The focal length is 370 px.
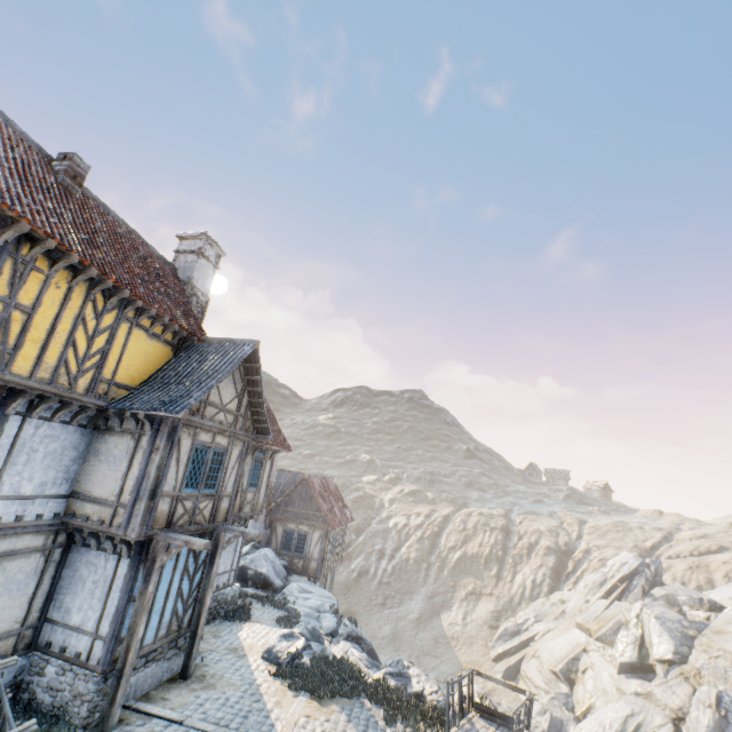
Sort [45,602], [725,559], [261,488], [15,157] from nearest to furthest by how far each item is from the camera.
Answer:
[15,157] → [45,602] → [261,488] → [725,559]

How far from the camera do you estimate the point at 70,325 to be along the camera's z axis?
28.1 ft

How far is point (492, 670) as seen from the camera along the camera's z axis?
3206 centimetres

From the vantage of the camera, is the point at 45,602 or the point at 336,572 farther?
the point at 336,572

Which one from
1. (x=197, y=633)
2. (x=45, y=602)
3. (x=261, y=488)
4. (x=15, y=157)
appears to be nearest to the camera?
(x=15, y=157)

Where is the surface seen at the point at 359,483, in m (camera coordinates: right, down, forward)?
(-1.25, 23.38, 73.00)

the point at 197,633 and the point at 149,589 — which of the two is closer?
the point at 149,589

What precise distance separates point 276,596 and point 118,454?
40.5 ft

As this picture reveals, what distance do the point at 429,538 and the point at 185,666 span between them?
48015mm

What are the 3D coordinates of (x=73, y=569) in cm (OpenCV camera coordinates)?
(-761, 529, 953)

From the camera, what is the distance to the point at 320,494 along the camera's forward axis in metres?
25.0

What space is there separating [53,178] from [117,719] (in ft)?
42.6

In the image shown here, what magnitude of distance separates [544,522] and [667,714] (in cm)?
3937

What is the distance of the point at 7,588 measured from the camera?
8.31 m

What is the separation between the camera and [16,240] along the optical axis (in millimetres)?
7336

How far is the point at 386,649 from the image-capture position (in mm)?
34719

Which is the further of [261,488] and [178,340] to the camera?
[261,488]

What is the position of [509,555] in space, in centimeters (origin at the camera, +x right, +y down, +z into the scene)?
(1944, 2563, 4956)

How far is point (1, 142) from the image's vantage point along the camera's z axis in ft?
26.5

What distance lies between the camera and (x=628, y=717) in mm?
21719

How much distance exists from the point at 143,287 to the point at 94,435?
4.35m

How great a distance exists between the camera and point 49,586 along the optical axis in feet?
30.5

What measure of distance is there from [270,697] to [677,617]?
3087 centimetres
